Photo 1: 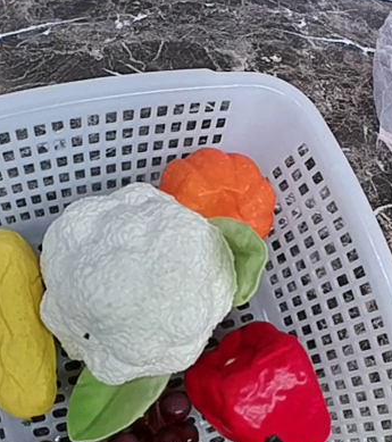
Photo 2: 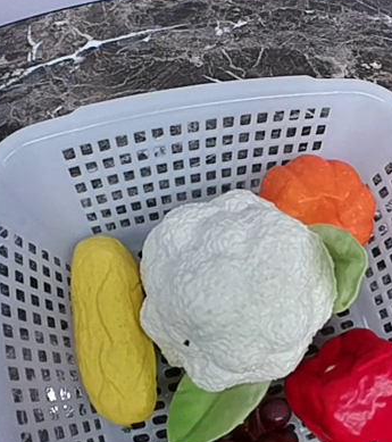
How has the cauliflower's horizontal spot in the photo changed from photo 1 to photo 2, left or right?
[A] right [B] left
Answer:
A
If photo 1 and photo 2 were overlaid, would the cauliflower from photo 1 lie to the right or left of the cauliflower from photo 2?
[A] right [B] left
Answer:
B
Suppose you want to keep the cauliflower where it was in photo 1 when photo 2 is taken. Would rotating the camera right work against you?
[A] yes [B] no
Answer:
B
